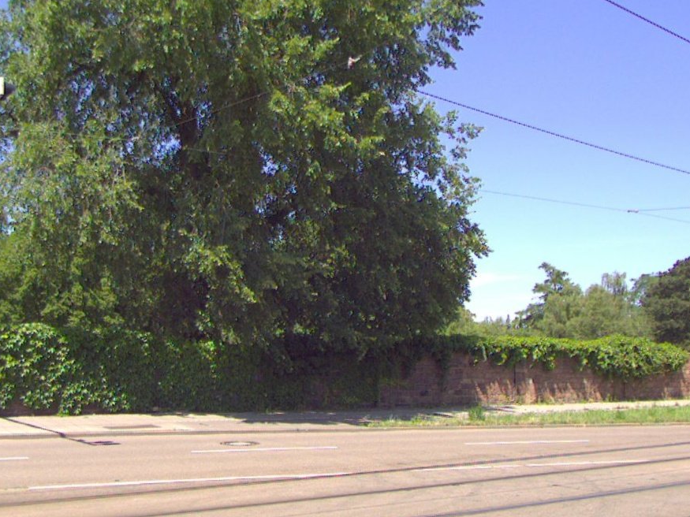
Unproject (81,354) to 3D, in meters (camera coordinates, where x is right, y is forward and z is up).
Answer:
(-6.88, 19.48, -2.37)

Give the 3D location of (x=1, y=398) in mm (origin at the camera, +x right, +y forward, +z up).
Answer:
(-8520, 18183, -3306)

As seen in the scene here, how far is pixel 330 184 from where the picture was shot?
74.3ft

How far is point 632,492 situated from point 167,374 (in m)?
14.2

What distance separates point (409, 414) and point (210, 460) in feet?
30.4

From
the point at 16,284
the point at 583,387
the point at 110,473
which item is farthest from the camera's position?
the point at 16,284

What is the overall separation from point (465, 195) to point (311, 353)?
8164 millimetres

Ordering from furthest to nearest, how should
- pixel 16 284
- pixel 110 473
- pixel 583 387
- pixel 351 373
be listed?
pixel 16 284
pixel 583 387
pixel 351 373
pixel 110 473

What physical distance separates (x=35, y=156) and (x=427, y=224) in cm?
1222

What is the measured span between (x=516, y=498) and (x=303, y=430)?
26.3ft

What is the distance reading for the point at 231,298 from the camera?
19568 mm

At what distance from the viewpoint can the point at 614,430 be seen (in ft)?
58.8

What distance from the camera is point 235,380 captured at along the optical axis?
22.4m

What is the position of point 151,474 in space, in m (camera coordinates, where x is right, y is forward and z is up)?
(-2.56, 9.88, -2.74)

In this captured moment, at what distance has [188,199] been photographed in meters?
22.7

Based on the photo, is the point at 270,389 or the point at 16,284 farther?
the point at 16,284

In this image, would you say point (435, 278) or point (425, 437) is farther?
point (435, 278)

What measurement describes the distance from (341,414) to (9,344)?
8701 mm

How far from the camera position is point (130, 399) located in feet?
66.3

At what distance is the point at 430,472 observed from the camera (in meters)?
10.9

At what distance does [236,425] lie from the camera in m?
16.9

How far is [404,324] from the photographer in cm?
2611

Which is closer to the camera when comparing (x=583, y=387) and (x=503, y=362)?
(x=503, y=362)
